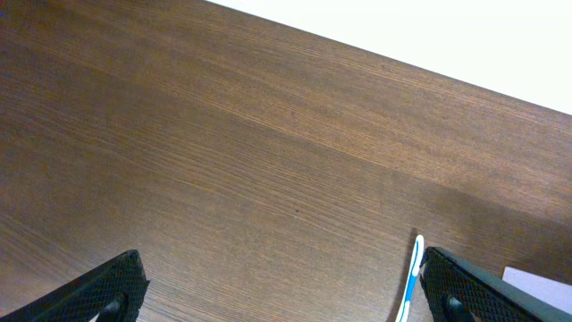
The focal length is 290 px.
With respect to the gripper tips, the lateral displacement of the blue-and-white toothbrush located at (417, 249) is 16.4 centimetres right.
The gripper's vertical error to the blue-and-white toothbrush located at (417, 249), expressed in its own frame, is 18.7 centimetres down.
